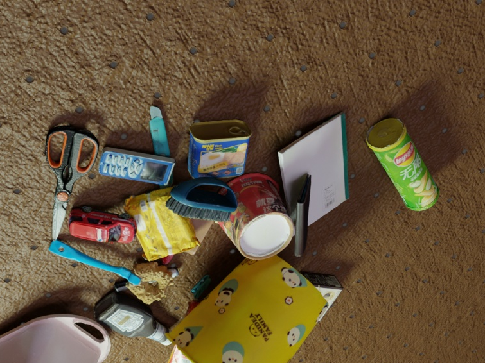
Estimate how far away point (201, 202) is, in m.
0.969
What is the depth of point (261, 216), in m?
1.030
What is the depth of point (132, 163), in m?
0.971
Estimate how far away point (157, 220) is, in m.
1.025
